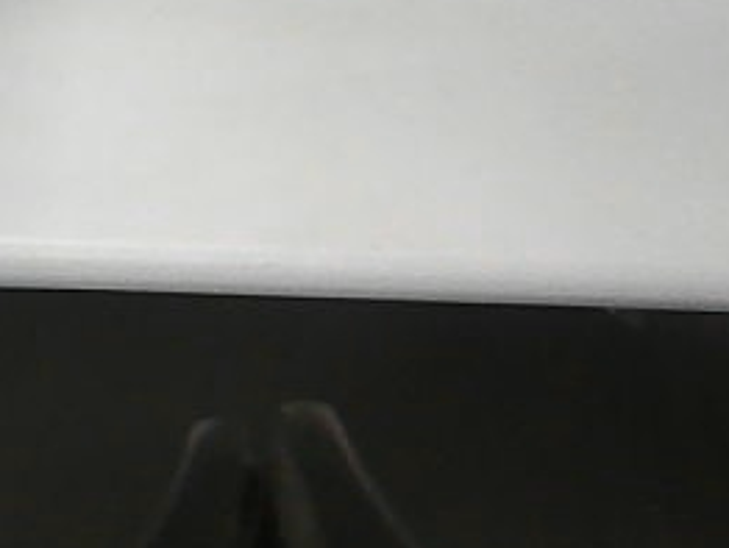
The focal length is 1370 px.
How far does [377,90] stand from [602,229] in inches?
3.36

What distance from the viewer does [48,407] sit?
1176 millimetres

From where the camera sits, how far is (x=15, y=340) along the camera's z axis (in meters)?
1.19

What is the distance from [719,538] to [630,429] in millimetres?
109

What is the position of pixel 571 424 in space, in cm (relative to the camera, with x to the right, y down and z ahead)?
(17.6, 12.7, 121.2)

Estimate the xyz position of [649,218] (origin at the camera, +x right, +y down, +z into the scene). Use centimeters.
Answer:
(9.0, -1.8, 44.4)

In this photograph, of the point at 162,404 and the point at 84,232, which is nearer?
the point at 84,232

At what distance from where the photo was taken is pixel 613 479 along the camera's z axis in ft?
3.93

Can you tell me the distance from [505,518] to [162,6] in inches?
31.31

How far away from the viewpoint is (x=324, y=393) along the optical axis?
1.20 meters

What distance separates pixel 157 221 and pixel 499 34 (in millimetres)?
135

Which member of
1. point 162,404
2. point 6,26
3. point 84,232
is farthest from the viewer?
point 162,404

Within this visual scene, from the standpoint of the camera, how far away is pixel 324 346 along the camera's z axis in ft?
3.99

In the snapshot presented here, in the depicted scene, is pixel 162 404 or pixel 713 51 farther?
pixel 162 404

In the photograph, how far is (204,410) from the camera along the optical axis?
1188 millimetres

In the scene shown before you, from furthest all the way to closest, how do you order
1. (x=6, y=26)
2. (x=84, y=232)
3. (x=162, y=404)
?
(x=162, y=404), (x=6, y=26), (x=84, y=232)

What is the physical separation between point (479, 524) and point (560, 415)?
4.69 inches

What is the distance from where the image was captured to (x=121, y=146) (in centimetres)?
43.7

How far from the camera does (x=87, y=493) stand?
1156 millimetres

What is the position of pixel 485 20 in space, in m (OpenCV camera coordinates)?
(0.042, -0.087, 0.469)

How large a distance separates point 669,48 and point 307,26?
123 millimetres

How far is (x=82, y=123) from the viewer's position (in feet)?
1.44

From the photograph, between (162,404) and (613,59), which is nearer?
(613,59)
